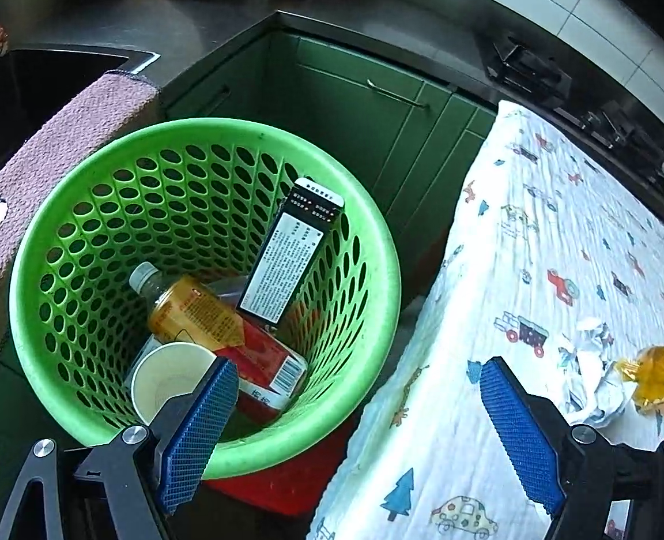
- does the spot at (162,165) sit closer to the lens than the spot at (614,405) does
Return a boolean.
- False
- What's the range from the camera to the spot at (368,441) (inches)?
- ~8.9 inches
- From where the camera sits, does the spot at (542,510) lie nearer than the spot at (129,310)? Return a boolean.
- True
